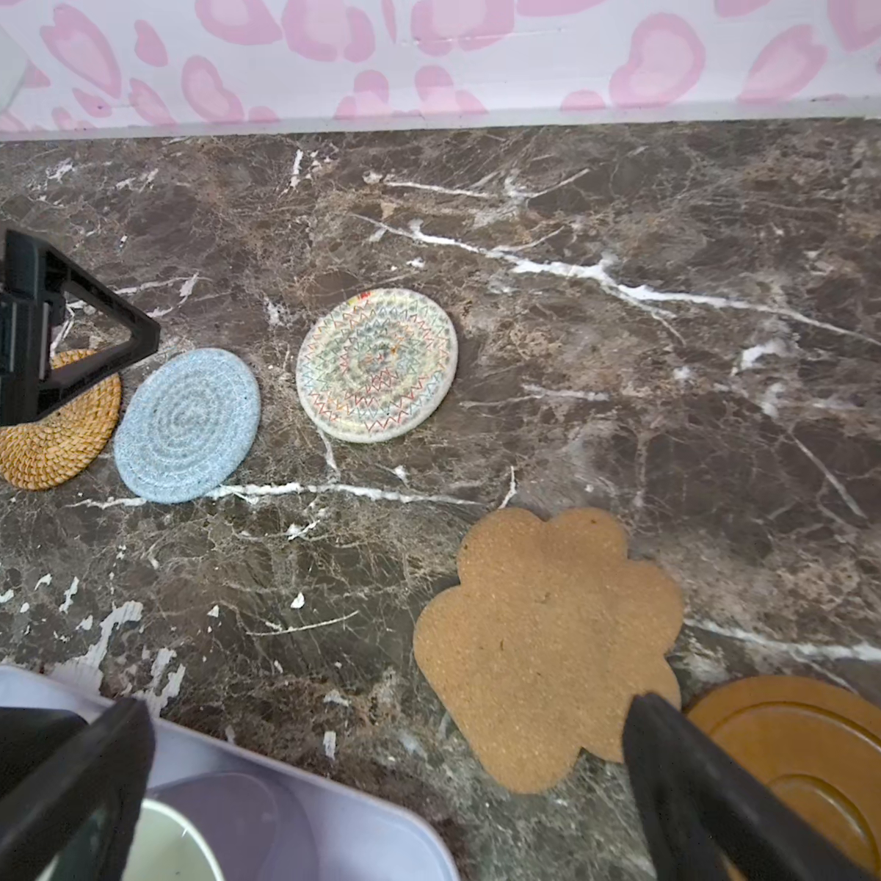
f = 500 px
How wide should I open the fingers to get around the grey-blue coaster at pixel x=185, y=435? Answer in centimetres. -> 10.7 centimetres
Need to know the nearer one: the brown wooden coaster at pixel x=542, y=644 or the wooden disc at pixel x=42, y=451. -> The brown wooden coaster
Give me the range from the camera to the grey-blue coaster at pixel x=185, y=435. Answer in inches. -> 13.0 inches
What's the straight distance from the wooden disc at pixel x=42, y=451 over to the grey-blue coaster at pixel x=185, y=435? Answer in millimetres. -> 118 millimetres
